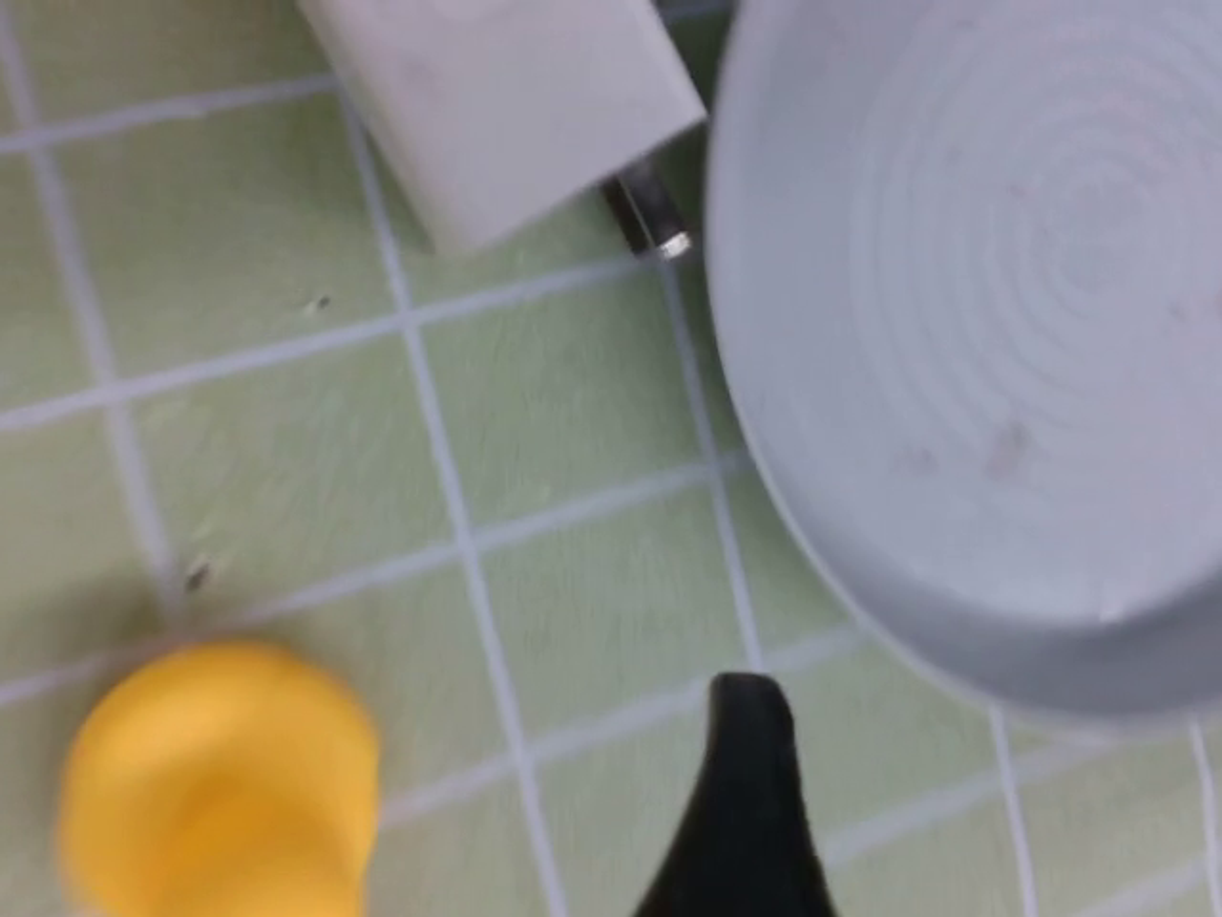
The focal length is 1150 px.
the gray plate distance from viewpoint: 23.1 cm
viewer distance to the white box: 17.6 cm
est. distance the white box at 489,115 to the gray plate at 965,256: 10.6 cm
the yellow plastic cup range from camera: 15.9 cm
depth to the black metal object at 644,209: 20.1 cm
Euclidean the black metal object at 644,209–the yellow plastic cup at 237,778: 11.3 cm
